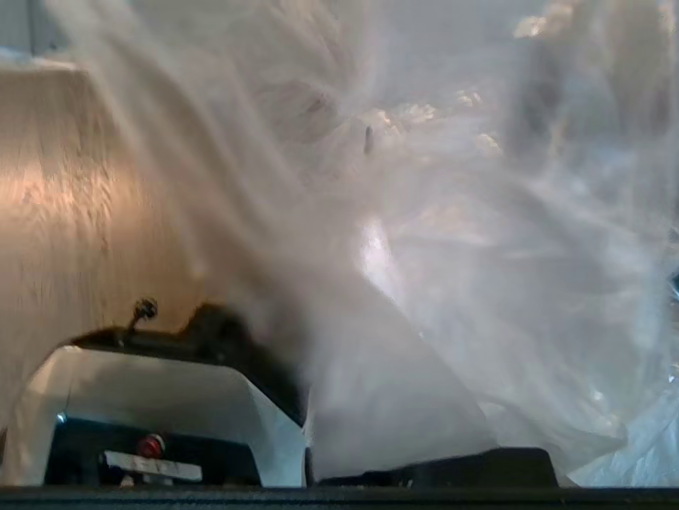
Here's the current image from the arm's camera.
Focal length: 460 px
For this photo, is the spot at pixel 665,475 or the spot at pixel 148,365 closer to the camera?

It looks like the spot at pixel 148,365 is nearer.

When you look at this picture and think about how far things are from the camera, which would you say is nearer, the spot at pixel 138,384 or the spot at pixel 167,225?

The spot at pixel 138,384 is closer to the camera.

In this picture, how far from the camera is the spot at pixel 262,466? Report lengths in inches. No need to be exact.

Depth: 22 in.

Is the spot at pixel 176,411 more distant from the camera than 50 in? Answer yes or no.

No

how far is the spot at pixel 665,475 from the spot at pixel 262,466 in real life
Report lengths in inches. No need to be exact.

25 in

